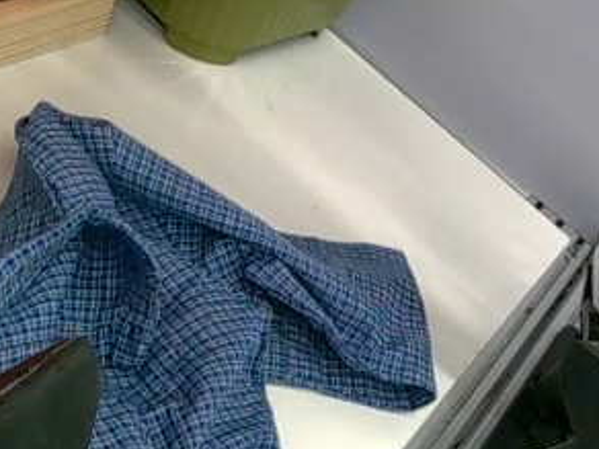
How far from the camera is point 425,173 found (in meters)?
0.809

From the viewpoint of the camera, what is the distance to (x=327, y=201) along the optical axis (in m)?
0.718

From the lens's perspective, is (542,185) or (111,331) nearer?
(111,331)

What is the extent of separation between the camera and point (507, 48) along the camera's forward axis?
874 mm

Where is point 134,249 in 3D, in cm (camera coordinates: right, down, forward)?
(-9.4, 1.4, 46.6)

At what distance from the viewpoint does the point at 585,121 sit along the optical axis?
85.8 cm

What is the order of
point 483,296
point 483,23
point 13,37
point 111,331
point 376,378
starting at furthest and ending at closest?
point 483,23 > point 483,296 > point 13,37 > point 376,378 > point 111,331

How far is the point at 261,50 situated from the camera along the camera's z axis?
829 millimetres

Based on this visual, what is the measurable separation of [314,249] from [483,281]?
17.7 cm

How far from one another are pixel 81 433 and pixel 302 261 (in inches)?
17.02

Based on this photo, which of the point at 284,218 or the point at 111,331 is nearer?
the point at 111,331

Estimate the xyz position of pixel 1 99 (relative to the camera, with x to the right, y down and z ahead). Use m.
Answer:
(-0.231, -0.097, 0.637)

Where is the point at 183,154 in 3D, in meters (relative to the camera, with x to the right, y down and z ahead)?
(-0.096, -0.058, 0.681)

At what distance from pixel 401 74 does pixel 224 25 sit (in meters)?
0.288

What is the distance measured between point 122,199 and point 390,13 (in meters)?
0.484

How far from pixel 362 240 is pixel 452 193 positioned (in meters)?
0.151

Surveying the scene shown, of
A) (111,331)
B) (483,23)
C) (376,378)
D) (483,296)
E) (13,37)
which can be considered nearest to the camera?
(111,331)

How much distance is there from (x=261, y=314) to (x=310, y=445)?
9.6 centimetres

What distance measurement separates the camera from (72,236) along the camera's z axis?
1.503 feet

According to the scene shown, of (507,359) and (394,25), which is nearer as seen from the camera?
(507,359)

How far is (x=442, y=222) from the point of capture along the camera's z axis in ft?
2.523

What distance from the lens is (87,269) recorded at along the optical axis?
498 mm

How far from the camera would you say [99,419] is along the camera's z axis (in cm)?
42.2
